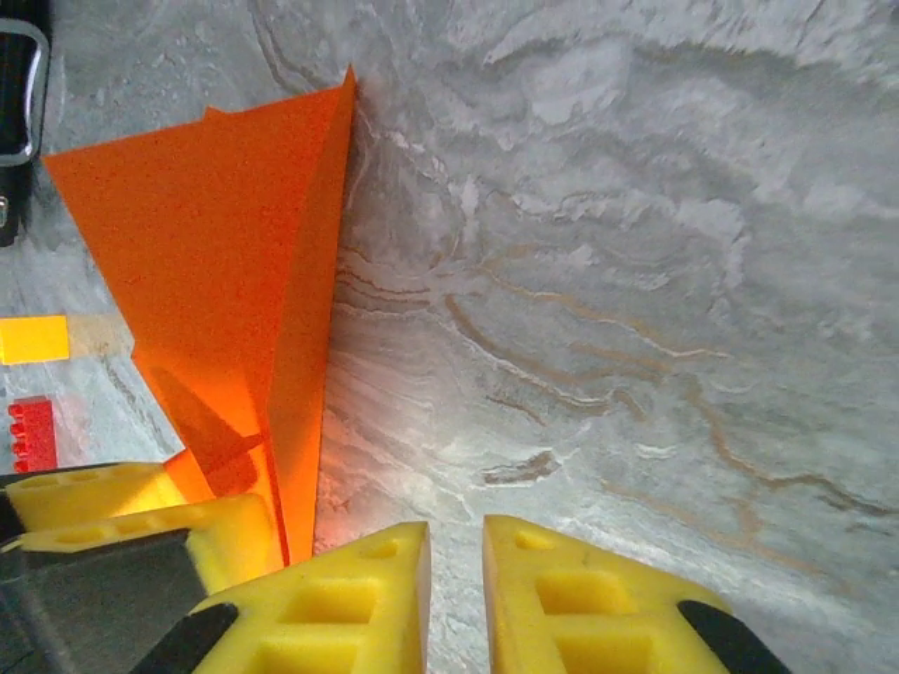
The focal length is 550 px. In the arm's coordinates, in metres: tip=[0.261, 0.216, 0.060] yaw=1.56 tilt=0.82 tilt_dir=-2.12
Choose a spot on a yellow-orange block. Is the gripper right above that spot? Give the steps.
Yellow-orange block: at (33, 337)
Spot straight below the gripper: (590, 480)
Offset right in the image ≈ -0.411 m
Offset up in the image ≈ 0.026 m
Image right, in the arm's axes = (cos(yaw), sin(yaw)) = (cos(1.56), sin(1.56)) = (0.011, 1.000)
Image up, in the arm's axes = (-sin(yaw), cos(yaw)) = (-1.000, 0.011)
Move = offset right × image right + offset up × image up = -0.411 × (0.011, 1.000) + 0.026 × (-1.000, 0.011) = (-0.031, -0.411) m
Goal = tip + move = (0.261, 0.216) + (-0.031, -0.411) = (0.230, -0.195) m
Distance to move = √((-0.031)² + (-0.411)²) = 0.412 m
Lined up (within 0.02 m)? 0.412 ≥ 0.02, so no
